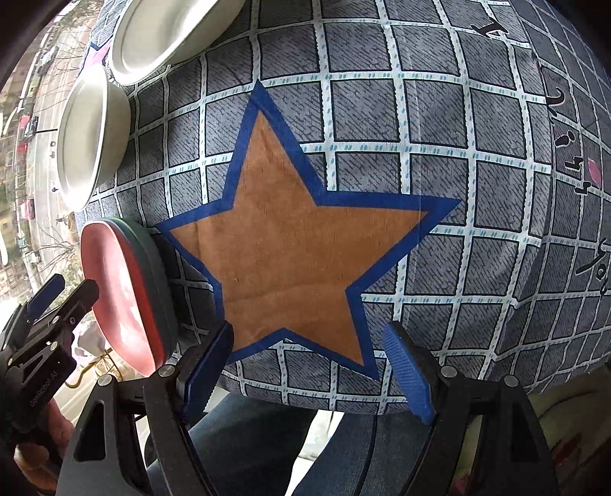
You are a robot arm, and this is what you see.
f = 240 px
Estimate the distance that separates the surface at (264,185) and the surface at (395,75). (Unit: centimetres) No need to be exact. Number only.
11

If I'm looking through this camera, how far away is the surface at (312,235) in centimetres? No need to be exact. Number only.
15

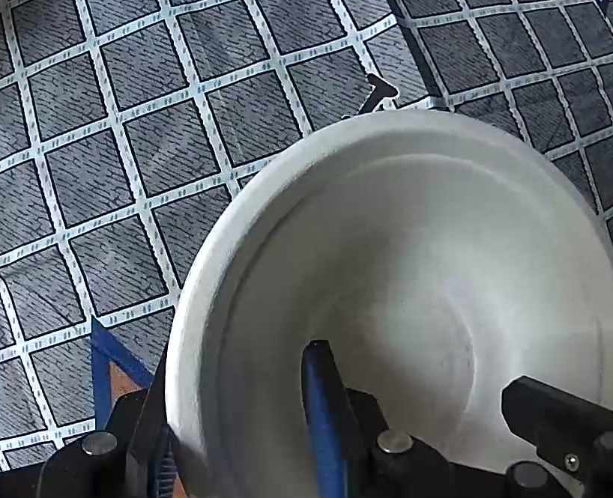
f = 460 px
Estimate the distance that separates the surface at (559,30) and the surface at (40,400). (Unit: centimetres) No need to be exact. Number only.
30

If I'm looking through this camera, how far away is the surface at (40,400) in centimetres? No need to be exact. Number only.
16

